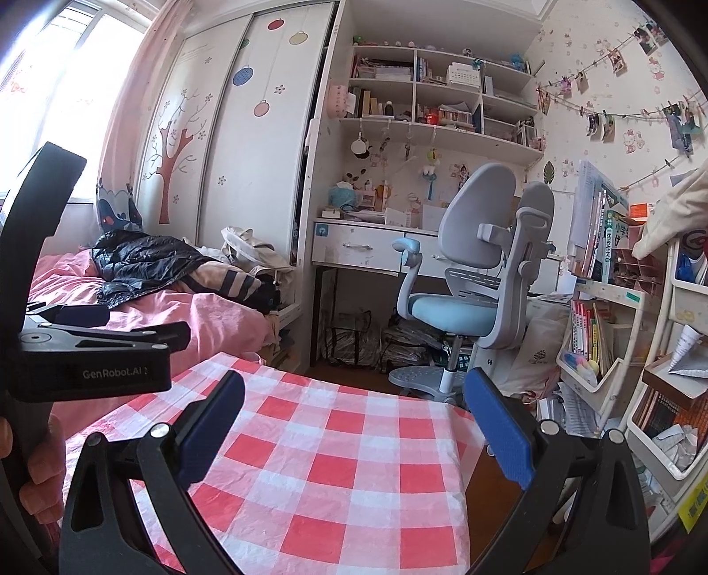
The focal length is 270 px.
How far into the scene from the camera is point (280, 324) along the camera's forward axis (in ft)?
3.266

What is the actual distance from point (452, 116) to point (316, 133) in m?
0.925

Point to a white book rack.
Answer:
(620, 336)

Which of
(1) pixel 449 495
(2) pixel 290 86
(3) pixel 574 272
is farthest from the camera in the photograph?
(2) pixel 290 86

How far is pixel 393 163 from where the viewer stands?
156.0 centimetres

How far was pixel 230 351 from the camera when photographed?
607 mm

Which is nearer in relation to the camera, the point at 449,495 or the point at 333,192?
the point at 449,495

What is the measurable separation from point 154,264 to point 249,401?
25.69 inches

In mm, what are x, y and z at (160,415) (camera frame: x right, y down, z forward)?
(-296, 181, 311)

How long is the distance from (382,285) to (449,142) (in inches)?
39.85

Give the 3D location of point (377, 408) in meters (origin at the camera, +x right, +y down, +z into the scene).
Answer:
(0.041, 0.191, 0.441)

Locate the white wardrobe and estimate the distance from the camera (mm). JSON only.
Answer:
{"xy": [213, 146], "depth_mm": 1189}

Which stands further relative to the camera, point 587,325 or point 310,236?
point 310,236

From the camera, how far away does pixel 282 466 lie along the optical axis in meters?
0.286

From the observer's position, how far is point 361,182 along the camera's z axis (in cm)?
163.8

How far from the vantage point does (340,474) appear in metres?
0.288

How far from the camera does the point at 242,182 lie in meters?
1.205

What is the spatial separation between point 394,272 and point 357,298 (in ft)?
2.037

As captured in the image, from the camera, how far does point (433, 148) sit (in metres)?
1.440
